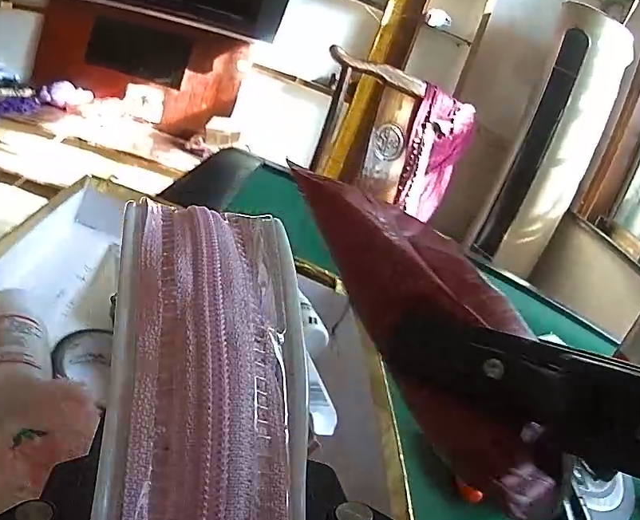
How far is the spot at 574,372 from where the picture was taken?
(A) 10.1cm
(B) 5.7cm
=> (A)
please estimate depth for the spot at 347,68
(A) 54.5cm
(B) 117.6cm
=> (B)
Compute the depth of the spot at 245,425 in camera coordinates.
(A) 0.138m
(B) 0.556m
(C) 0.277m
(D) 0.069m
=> (D)
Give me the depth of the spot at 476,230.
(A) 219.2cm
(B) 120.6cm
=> (A)
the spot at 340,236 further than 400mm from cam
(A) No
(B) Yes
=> (A)
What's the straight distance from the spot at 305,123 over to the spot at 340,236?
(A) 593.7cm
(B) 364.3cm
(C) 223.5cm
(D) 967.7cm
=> (C)
